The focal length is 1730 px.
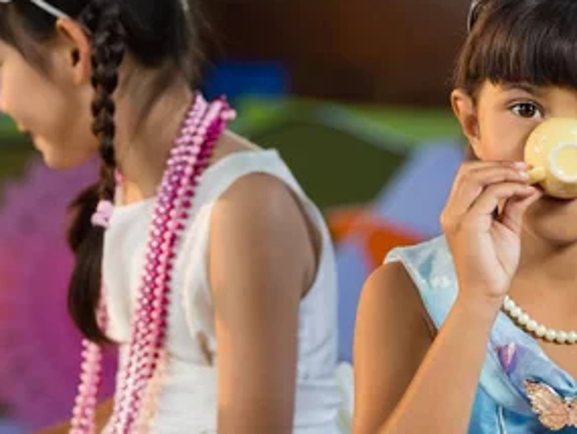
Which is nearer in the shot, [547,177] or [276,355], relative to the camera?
[547,177]

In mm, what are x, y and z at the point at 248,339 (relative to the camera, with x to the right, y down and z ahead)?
(-45, 136, 1920)

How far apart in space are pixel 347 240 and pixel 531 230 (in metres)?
2.24

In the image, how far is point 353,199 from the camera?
12.5ft

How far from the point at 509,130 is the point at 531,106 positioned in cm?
3

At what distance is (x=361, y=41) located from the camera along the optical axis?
6.09 meters

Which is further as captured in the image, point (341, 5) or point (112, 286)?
point (341, 5)

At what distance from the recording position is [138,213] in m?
2.14

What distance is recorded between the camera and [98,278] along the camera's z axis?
2172 millimetres

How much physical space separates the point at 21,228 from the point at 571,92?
251 centimetres

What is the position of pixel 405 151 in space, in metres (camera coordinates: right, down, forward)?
(0.26, -0.15, 3.85)

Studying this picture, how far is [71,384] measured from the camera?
12.6ft

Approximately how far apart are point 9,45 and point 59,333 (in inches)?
72.3

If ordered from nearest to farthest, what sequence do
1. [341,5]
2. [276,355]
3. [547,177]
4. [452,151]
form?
[547,177]
[276,355]
[452,151]
[341,5]

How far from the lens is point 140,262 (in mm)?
2095

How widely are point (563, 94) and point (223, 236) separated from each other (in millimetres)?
607

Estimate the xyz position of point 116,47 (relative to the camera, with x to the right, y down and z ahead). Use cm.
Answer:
(-20, -20, 203)

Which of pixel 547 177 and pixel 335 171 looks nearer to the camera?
pixel 547 177

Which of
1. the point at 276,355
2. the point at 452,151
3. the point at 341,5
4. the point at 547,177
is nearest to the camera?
the point at 547,177

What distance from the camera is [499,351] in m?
1.54

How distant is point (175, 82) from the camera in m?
2.13

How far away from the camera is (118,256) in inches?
85.3

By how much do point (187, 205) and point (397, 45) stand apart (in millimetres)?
3922
